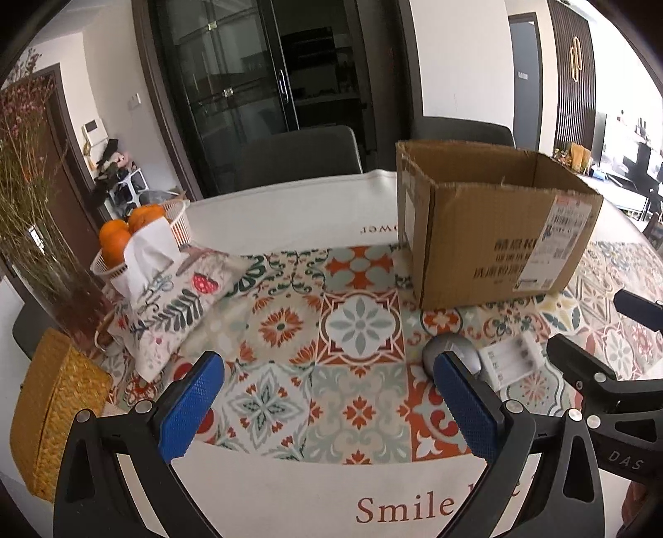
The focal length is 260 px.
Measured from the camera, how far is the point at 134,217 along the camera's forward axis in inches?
15.22

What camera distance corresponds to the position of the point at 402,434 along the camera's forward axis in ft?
0.62

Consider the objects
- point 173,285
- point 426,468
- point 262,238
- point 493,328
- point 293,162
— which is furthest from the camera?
point 293,162

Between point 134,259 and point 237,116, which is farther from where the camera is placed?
point 237,116

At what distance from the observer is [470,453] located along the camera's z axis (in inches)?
6.34

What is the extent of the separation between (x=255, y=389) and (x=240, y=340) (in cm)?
7.2

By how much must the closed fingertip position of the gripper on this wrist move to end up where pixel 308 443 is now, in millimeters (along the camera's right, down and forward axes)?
(-18, 113, 67)

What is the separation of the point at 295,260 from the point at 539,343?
357 mm

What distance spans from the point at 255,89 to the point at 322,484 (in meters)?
1.70

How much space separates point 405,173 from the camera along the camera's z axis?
25.1 cm

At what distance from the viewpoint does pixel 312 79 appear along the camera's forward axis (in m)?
2.40

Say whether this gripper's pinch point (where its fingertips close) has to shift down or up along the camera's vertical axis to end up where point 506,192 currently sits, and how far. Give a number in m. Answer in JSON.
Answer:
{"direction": "up", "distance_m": 0.109}

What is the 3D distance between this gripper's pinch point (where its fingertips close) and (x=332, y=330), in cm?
15.6

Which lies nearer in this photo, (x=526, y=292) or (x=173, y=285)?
(x=526, y=292)

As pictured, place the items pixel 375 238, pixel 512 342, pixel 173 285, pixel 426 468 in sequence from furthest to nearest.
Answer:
pixel 375 238, pixel 173 285, pixel 512 342, pixel 426 468

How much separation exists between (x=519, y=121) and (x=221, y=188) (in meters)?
3.90

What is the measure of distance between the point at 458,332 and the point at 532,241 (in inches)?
5.08

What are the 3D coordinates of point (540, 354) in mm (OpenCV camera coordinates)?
(222, 77, 191)

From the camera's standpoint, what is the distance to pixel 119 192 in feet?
4.17

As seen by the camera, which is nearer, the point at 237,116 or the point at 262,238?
the point at 262,238

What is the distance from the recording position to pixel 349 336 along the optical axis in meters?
0.28

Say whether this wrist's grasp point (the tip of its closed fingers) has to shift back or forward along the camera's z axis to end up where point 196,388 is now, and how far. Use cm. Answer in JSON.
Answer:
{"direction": "back", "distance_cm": 4.7}

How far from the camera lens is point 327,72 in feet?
7.66

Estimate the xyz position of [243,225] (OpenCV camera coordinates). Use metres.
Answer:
(-0.175, -0.116, 0.499)

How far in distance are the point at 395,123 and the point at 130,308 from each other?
5.427ft

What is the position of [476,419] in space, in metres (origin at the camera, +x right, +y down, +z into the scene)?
(0.050, 0.046, 0.066)

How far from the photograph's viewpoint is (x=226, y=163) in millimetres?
1516
